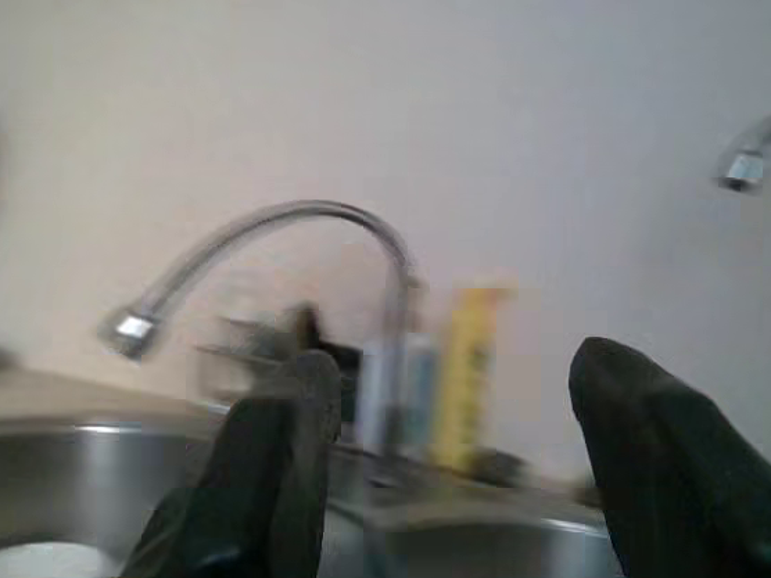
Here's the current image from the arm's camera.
With the camera at the origin and axes x forward, y right, z up, what are the coordinates of the yellow bottle in millimeters?

558, 52, -61

Relative to the camera, where is the curved faucet? Axes are x forward, y right, z up; units are millimeters.

449, -222, -2

